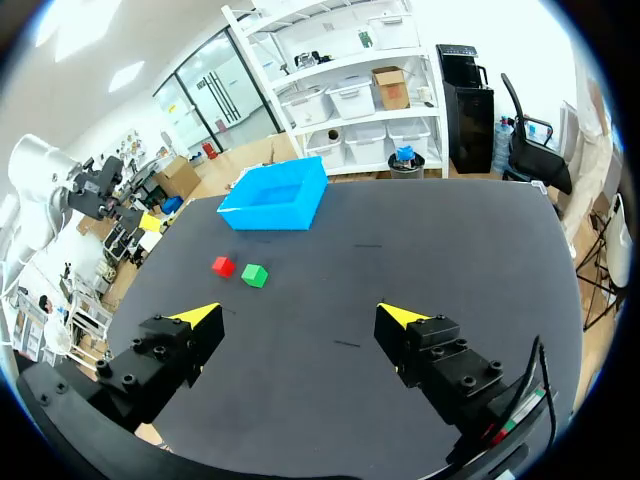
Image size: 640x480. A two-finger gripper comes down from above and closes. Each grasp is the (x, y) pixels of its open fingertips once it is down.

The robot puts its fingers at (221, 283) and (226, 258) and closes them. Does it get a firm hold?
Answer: Yes

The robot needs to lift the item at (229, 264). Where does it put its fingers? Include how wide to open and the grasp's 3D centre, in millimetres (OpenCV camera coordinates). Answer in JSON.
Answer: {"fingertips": [[216, 279], [234, 258]], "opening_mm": 59, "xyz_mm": [-172, 74, 417]}

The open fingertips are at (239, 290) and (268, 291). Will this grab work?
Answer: No

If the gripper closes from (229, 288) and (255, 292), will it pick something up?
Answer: No

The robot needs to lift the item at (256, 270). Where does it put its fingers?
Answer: [[257, 290], [267, 267]]

